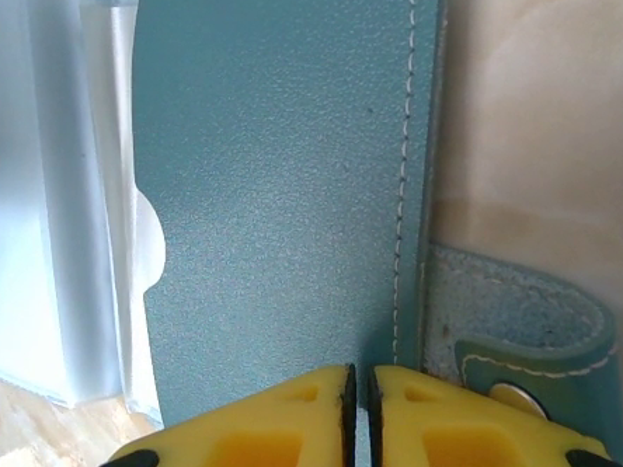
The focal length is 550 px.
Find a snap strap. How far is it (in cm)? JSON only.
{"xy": [529, 333], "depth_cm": 7.8}
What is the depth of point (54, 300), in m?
0.124
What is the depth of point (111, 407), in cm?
15.5
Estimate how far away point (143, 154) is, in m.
0.106
